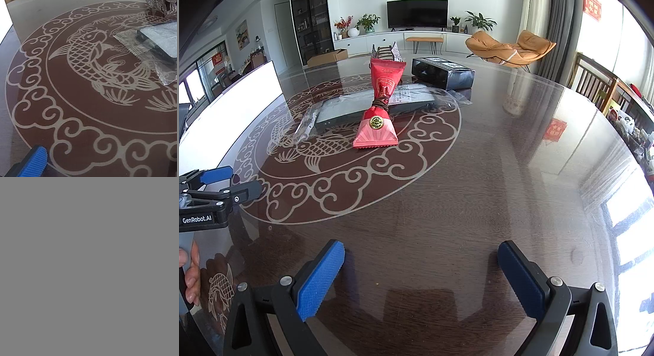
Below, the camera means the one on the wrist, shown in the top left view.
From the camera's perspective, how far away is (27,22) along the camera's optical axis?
28.8 cm

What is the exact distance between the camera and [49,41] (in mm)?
222

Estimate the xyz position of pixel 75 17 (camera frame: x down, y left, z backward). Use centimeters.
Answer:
(-12.7, 2.7, -26.3)

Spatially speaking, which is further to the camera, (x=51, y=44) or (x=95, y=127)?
(x=51, y=44)

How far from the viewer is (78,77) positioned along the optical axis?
0.550 ft

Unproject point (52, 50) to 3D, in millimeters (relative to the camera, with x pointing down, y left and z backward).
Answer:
(-51, 50, -205)

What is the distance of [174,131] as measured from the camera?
0.381 feet

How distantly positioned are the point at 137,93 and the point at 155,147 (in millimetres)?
55

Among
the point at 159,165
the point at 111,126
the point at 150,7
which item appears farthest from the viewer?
the point at 150,7

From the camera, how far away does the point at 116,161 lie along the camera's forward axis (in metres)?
0.109

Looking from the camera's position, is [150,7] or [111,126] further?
[150,7]

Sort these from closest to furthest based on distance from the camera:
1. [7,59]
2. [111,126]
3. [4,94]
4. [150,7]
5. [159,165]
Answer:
[159,165]
[111,126]
[4,94]
[7,59]
[150,7]

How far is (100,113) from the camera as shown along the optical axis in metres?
0.137

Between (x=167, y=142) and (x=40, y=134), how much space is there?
0.109 meters

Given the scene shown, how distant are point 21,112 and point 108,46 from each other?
0.129 meters

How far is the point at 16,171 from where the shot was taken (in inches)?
3.05

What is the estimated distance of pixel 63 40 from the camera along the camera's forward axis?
0.712 feet

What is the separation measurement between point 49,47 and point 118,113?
137 millimetres

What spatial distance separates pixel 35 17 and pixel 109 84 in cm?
24.4

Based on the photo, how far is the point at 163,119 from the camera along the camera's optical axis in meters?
0.125

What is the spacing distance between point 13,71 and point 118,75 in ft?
0.442

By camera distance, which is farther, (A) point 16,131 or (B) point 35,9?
(B) point 35,9

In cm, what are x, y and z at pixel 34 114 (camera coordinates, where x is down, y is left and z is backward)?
(2.4, 5.3, -14.5)
